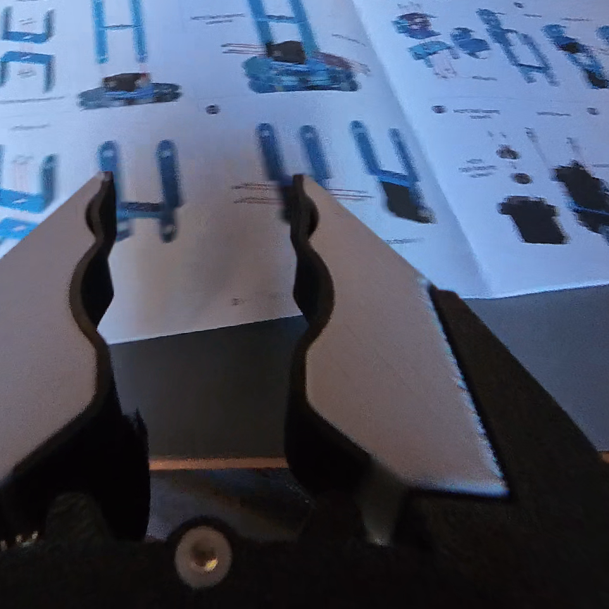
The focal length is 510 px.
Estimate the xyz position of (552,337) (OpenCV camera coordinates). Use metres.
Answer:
(0.091, 0.009, 0.221)

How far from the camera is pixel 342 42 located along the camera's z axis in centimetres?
24.1

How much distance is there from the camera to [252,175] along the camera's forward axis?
19.8 cm

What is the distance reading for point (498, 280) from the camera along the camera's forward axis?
221 mm

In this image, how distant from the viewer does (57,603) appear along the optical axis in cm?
4.9

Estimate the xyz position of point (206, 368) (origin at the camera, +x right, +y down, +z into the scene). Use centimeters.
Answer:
(-3.4, 2.0, 17.1)

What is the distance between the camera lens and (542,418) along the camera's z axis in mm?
80

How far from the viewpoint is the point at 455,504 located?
0.069m

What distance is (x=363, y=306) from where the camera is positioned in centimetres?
9.3

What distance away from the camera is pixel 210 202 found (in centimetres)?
18.9

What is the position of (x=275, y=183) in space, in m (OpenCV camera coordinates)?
(-0.013, -0.049, 0.198)

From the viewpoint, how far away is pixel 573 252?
0.240 meters
